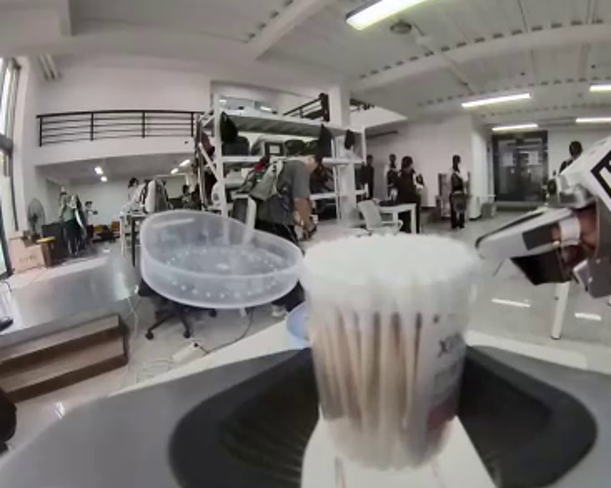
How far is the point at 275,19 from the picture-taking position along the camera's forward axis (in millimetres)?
2060

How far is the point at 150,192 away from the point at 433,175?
17.585ft

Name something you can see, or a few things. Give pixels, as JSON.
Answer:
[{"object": "cotton swab container", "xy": [390, 355]}, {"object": "clear lid", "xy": [213, 258]}]

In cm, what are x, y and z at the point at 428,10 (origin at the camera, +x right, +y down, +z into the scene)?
(107.0, -238.3, 171.5)

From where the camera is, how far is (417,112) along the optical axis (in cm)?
463.4

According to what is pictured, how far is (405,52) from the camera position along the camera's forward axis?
264.2 cm

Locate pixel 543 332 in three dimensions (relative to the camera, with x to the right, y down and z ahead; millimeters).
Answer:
(1623, 683, 1209)

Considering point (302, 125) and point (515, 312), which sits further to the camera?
point (302, 125)

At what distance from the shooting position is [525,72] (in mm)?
2433

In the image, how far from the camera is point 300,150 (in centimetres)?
276.1

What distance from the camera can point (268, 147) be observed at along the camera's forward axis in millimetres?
2495

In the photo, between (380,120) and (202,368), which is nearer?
(202,368)

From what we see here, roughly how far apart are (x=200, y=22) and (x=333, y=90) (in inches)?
84.76

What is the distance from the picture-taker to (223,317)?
2.436m

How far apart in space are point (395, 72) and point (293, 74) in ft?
4.965

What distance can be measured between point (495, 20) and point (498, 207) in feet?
15.994

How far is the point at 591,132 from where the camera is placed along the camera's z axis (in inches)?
121.91
